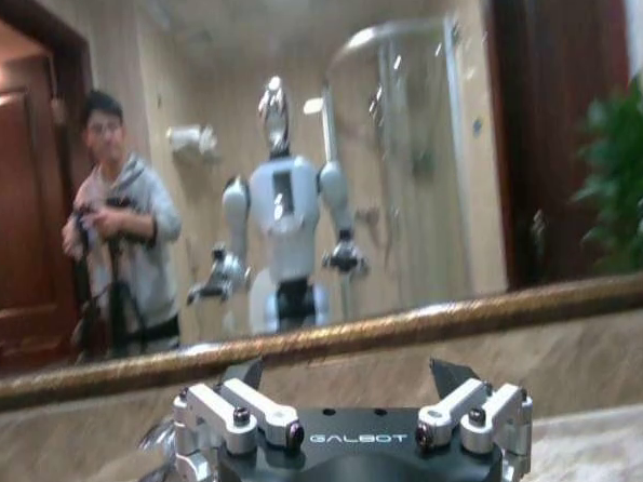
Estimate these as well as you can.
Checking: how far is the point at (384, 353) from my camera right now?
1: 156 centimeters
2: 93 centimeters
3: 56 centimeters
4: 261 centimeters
3
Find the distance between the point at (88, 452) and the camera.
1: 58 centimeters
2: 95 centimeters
1
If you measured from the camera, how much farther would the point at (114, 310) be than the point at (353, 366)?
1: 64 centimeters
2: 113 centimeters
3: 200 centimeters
2
